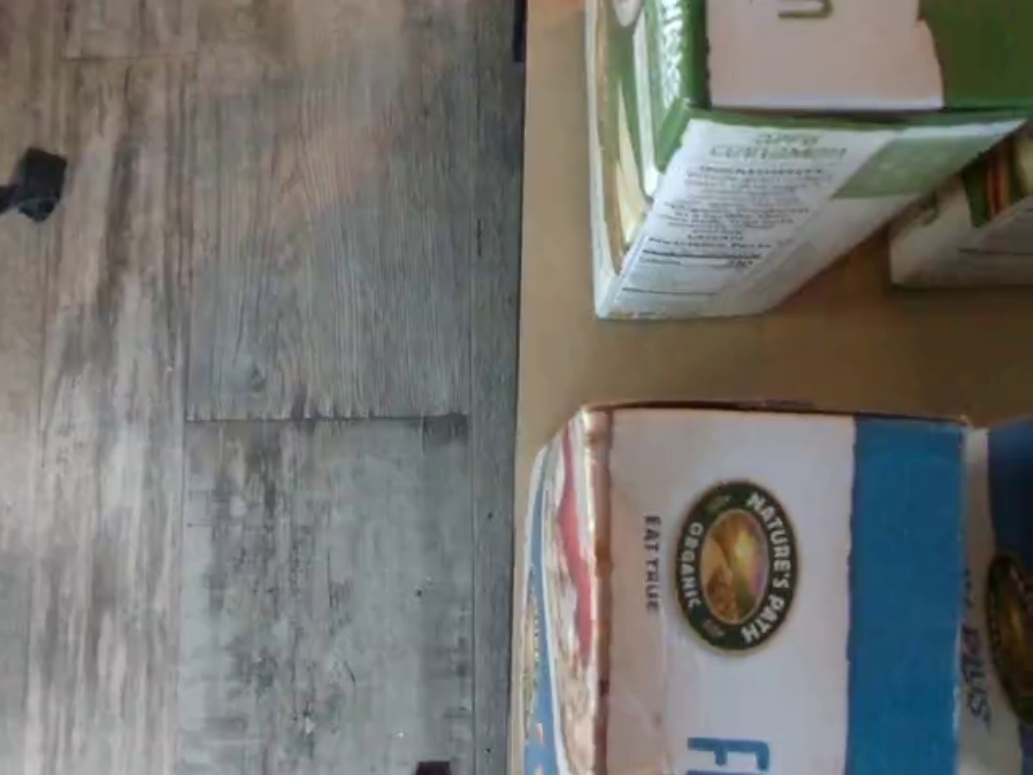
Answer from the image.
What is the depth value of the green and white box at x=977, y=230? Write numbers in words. Thirty centimetres.
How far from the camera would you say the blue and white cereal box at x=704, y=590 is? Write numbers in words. Seventeen centimetres.
